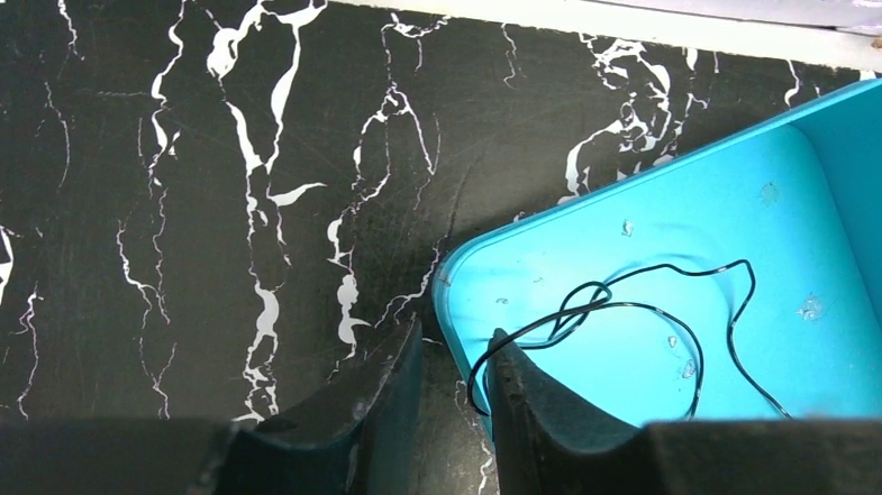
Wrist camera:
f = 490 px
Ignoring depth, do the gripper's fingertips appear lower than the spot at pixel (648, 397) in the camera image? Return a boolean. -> False.
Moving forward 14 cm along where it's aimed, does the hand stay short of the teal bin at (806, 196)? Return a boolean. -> False
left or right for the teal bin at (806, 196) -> Right.
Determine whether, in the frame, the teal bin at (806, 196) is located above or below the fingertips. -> Above.
